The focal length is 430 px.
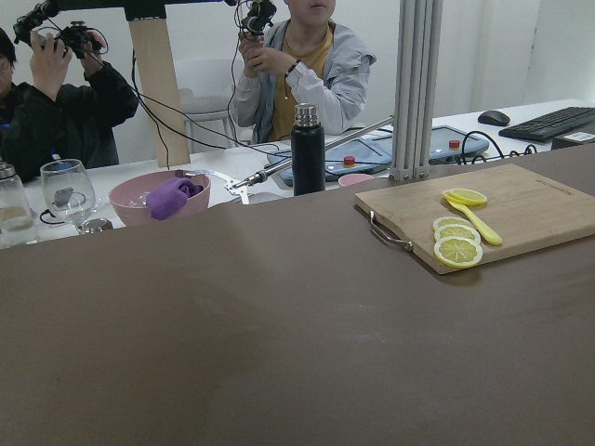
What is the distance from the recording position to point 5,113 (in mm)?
1254

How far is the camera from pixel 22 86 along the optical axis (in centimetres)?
128.0

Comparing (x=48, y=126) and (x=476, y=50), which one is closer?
(x=48, y=126)

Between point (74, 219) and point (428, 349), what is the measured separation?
605mm

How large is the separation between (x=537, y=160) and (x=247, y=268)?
0.648 m

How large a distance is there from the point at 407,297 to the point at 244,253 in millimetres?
230

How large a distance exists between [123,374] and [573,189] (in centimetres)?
70.3

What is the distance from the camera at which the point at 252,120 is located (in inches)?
64.95

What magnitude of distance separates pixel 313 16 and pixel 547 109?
949mm

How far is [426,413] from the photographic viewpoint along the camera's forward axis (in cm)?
35.8

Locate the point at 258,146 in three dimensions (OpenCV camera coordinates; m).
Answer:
(-0.127, -0.257, 1.405)

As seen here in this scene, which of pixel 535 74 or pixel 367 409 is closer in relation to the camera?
pixel 367 409

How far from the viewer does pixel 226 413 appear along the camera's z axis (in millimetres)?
369

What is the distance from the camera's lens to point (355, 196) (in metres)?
0.717

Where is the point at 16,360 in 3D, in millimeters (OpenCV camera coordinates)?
(-287, 137, 438)

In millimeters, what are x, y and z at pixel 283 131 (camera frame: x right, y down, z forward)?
(-57, -360, 1653)

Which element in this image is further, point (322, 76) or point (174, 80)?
point (322, 76)

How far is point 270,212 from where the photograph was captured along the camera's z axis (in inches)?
28.18

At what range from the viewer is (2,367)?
1.410 feet

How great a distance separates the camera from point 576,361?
1.305ft

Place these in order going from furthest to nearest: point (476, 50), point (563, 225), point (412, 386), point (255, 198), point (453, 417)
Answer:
1. point (476, 50)
2. point (255, 198)
3. point (563, 225)
4. point (412, 386)
5. point (453, 417)

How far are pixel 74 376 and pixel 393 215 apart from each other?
453 millimetres

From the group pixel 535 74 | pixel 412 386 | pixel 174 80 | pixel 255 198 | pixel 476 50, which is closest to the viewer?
pixel 412 386
